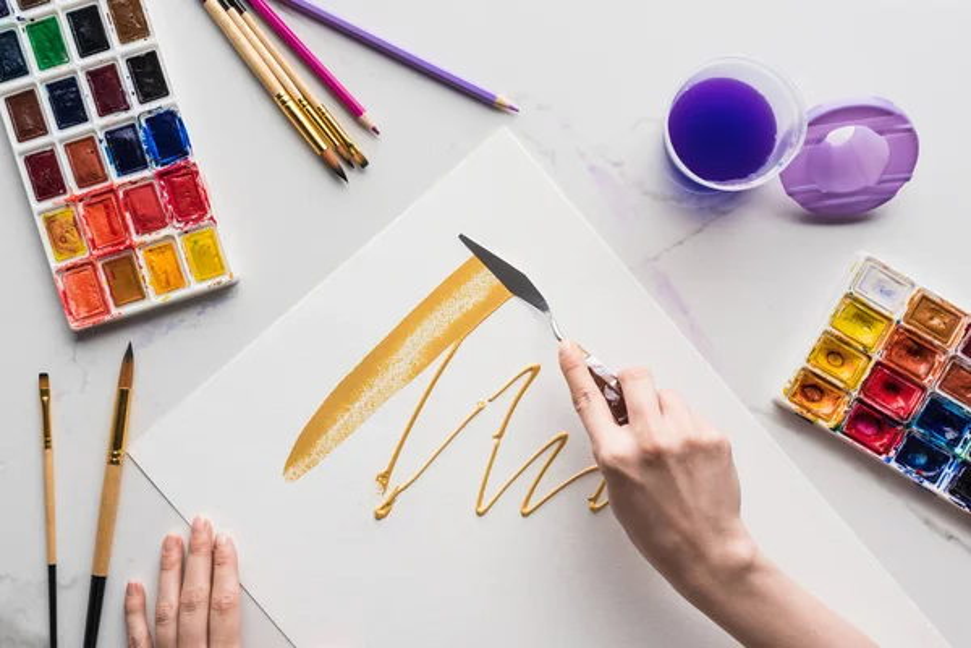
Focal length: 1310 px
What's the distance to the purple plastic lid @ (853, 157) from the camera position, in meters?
Roughly 0.668m
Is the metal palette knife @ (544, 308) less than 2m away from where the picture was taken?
Yes
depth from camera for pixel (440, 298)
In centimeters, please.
Roughly 68.8cm
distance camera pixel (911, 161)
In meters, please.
Roughly 0.678m
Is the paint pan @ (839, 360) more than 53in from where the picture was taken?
No
